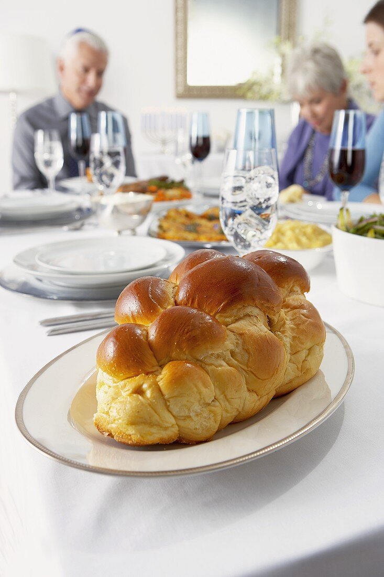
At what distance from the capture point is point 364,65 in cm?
260

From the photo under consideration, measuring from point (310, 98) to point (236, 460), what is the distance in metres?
2.65

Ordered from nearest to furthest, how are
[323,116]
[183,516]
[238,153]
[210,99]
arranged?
[183,516], [238,153], [323,116], [210,99]

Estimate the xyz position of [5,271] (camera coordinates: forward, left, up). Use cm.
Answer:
(96, 35, 3)

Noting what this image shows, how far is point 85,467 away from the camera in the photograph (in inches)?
14.8

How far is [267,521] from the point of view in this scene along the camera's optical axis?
39 cm

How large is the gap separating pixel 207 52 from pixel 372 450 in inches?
199

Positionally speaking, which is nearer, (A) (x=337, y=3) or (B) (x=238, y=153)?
(B) (x=238, y=153)

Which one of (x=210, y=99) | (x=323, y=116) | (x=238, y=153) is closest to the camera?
(x=238, y=153)

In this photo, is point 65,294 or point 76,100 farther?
point 76,100

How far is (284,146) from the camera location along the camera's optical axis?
436 cm

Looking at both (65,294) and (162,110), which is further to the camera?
(162,110)

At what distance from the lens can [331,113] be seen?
9.08 feet

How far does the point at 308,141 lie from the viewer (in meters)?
2.95

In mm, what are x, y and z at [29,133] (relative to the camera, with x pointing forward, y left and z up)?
(3057, 956, 911)

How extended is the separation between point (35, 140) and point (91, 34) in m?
0.74

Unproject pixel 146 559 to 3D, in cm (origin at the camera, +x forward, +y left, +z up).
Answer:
(36, 3, -19)

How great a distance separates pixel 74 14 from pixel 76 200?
3.71 meters

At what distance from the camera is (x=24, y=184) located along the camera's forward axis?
2771mm

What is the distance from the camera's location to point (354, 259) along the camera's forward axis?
84 centimetres

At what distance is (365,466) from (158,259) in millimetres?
538

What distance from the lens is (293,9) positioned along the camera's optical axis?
5.04 m

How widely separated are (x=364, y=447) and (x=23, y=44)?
14.0 ft
